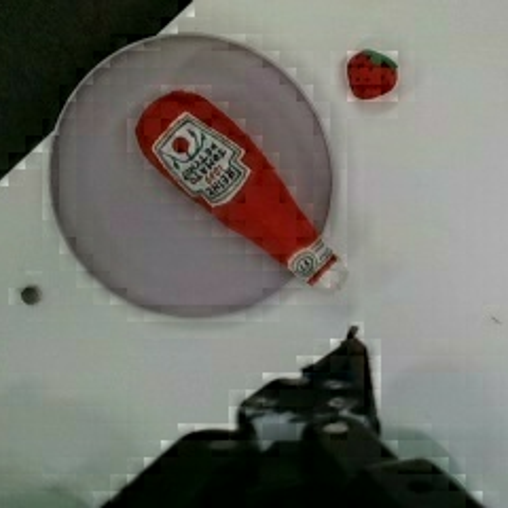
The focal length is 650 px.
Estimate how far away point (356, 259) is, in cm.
58.5
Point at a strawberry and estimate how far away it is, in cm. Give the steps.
Location: (371, 73)
Opposite edges: (348, 74), (396, 74)
Apparent size = 396 - 348 = 48 px
Real size: about 4.2 cm
Depth = focal length * real size / apparent size = 650 * 4.2 / 48 = 56.9 cm
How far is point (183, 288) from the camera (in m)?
0.57
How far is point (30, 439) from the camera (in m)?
0.57
